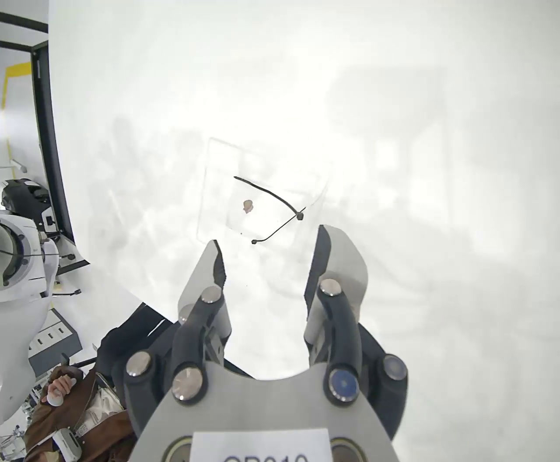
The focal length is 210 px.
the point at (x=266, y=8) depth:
16 centimetres
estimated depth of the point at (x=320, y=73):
15 centimetres
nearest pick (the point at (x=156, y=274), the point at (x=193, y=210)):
the point at (x=193, y=210)
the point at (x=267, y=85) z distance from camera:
17 centimetres
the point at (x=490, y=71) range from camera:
11 centimetres
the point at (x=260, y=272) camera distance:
23 centimetres
